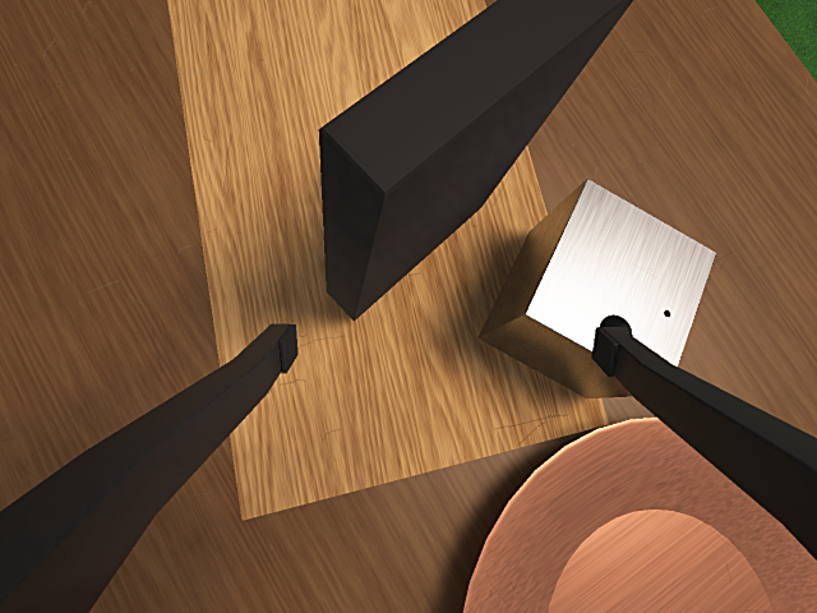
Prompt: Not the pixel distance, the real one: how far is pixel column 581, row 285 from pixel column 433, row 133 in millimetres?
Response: 136 millimetres

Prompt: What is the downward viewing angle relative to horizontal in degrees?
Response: 74 degrees

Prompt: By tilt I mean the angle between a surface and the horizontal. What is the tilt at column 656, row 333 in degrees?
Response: 0 degrees

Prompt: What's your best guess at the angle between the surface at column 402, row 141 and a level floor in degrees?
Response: 0 degrees

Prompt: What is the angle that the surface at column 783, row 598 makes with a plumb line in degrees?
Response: 73 degrees

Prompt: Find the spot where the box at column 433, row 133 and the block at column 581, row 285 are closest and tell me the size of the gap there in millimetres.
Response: 37 millimetres

